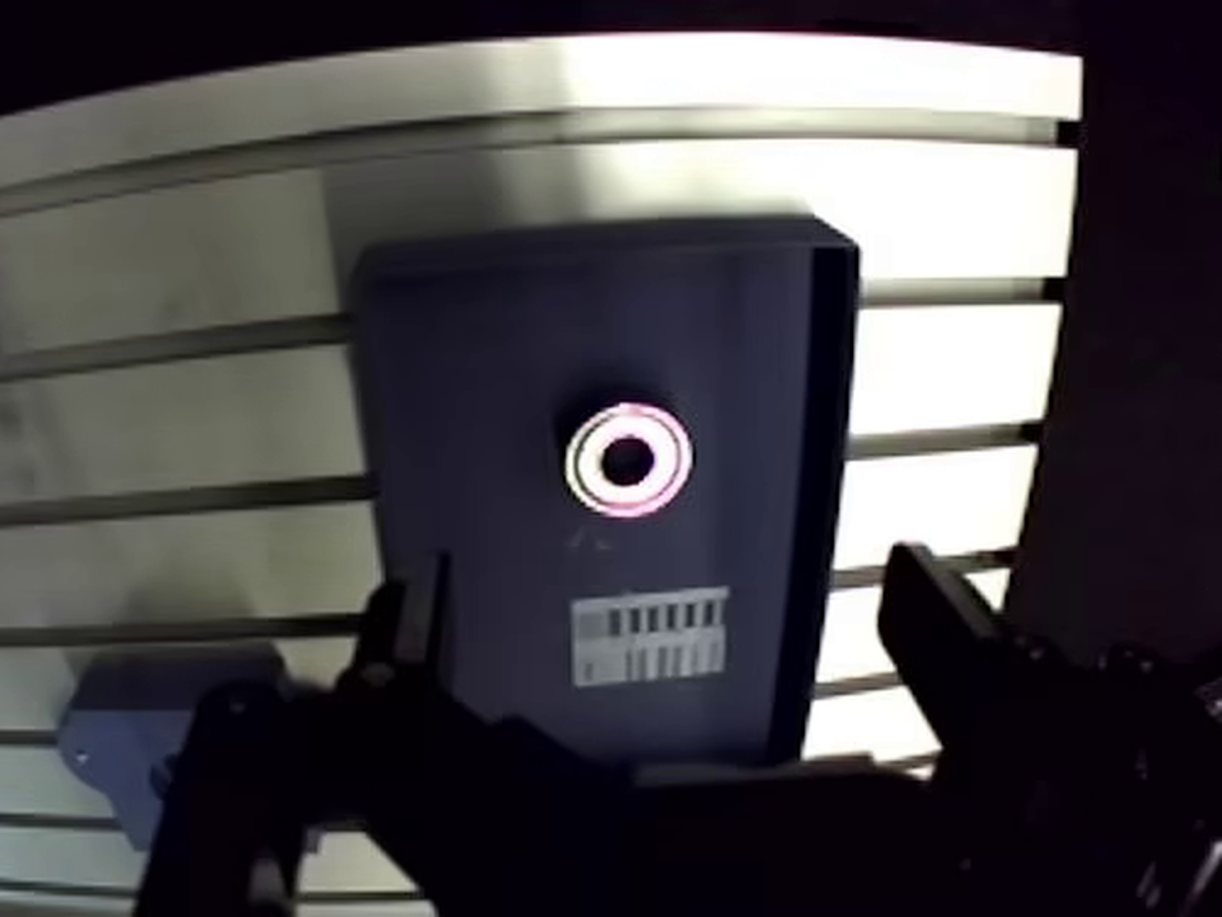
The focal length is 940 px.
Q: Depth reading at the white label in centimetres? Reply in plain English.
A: From where the picture was taken, the white label is about 29.8 centimetres away.
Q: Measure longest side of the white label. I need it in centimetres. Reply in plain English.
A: The estimate for the length of the white label is 5.0 centimetres.
